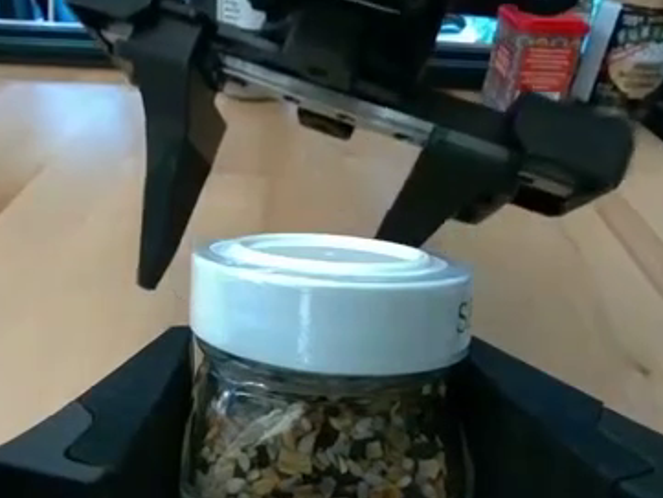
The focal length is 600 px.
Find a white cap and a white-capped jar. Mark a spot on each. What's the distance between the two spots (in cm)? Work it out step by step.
White cap: pixel (325, 304), depth ≈ 7.5 cm
White-capped jar: pixel (325, 467), depth ≈ 7.6 cm
Difference across the image ≈ 2.1 cm
Depth difference = 7.6 − 7.5 = 0.1 cm
Distance = √(difference across the image² + depth difference²) = √(2.1² + 0.1²) = 2.1 cm
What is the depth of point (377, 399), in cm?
7.7
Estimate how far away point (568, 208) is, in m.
0.19
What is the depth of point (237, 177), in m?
0.36
